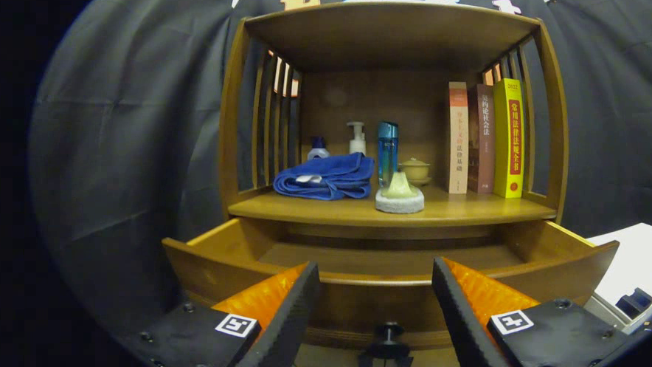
### Now determine: the bench at (337, 208) or the spot at pixel (539, 80), which is farther from the camera?
The spot at pixel (539, 80)

### What's the distance to the spot at pixel (370, 266) from the camera position?
0.421 m

### Estimate the distance from the camera to the spot at pixel (390, 166).
0.617 m

### What's the camera's distance to the spot at pixel (320, 96)?
0.702 m

